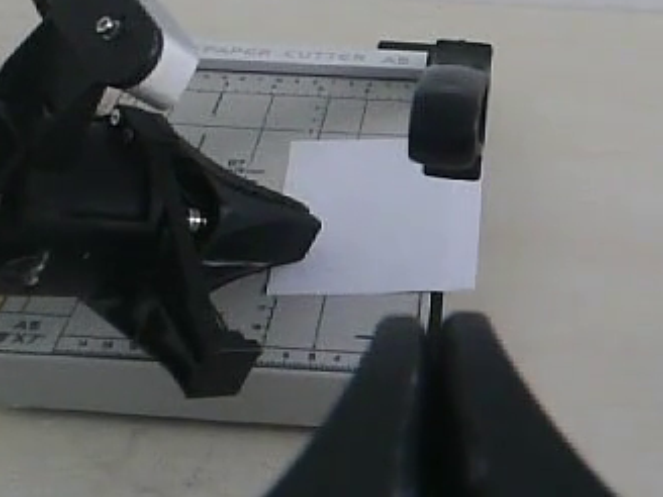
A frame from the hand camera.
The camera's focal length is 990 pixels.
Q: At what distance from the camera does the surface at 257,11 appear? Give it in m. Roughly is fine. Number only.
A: 0.68
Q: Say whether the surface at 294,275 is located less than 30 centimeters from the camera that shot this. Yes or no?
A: No.
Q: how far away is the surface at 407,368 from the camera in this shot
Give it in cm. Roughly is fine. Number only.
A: 10
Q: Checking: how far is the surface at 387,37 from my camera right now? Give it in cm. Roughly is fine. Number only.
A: 65
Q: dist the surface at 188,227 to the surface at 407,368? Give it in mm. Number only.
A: 264
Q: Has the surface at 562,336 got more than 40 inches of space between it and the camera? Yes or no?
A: No.
